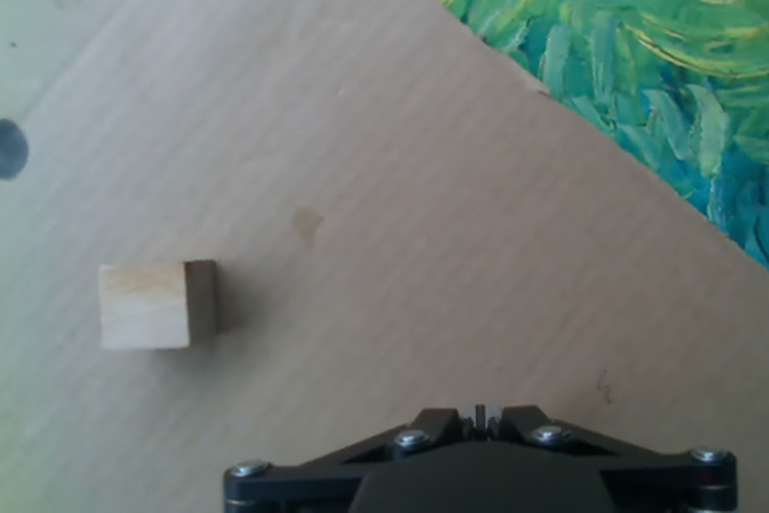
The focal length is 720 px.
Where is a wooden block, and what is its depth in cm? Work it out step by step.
Location: (159, 295)
Endpoints: (157, 265), (157, 348)
Apparent size = 348 - 265 = 83 px
True size ~ 2.9 cm
Distance = focal length * true size / apparent size = 720 * 2.9 / 83 = 25.2 cm
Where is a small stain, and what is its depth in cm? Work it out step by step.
Location: (2, 146)
Endpoints: (2, 119), (2, 178)
Apparent size = 178 - 119 = 59 px
True size ~ 2.3 cm
Distance = focal length * true size / apparent size = 720 * 2.3 / 59 = 28.1 cm
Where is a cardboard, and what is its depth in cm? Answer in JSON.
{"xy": [284, 129], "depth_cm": 29.1}
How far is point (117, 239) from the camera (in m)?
0.287
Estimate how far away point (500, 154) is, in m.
0.296
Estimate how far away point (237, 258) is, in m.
0.288
